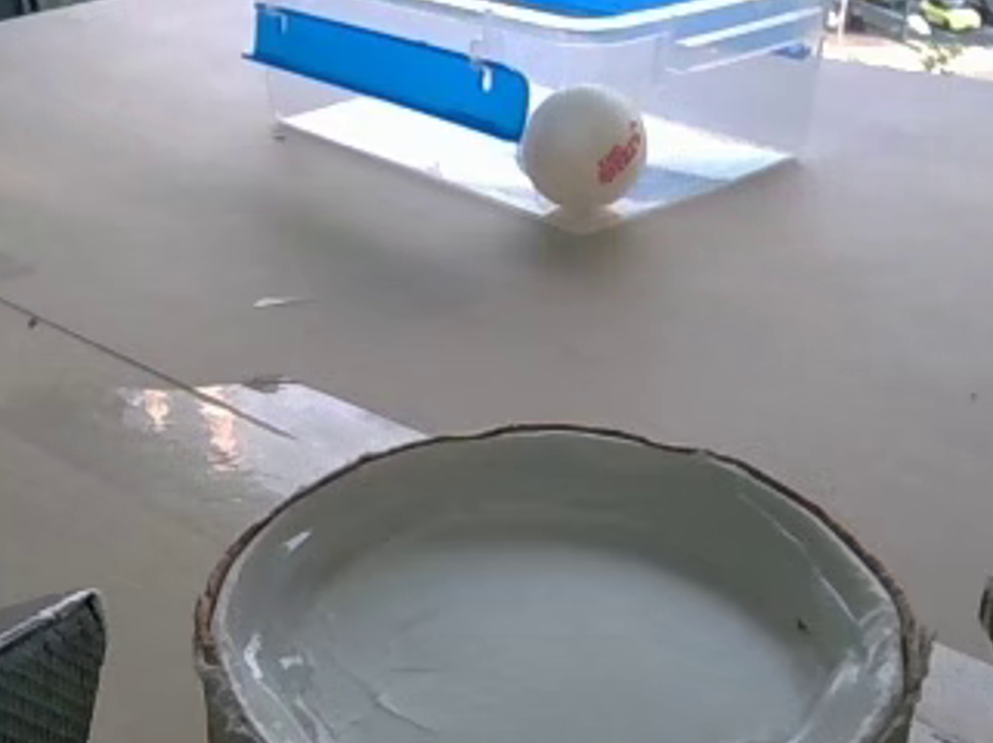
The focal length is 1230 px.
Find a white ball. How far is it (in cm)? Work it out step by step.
Pixel: (586, 134)
Edge pixels: (541, 191), (631, 102)
Size in the image = sqrt((631 - 541)^2 + (191 - 102)^2) = 127 px
Physical size: about 3.8 cm
Depth = focal length * physical size / size in the image = 1230 * 3.8 / 127 = 36.8 cm
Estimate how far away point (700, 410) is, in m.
0.29
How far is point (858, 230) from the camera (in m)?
0.39
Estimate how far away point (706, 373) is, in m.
0.31
